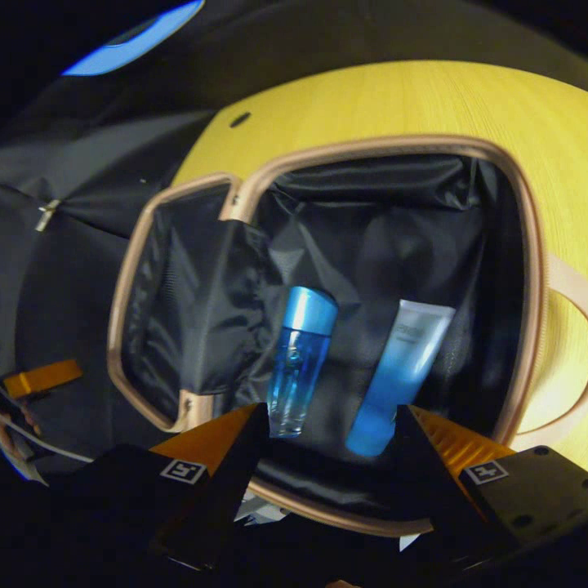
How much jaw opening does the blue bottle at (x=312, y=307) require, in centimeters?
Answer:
Approximately 3.8 cm
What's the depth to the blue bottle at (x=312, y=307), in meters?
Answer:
Approximately 0.201 m
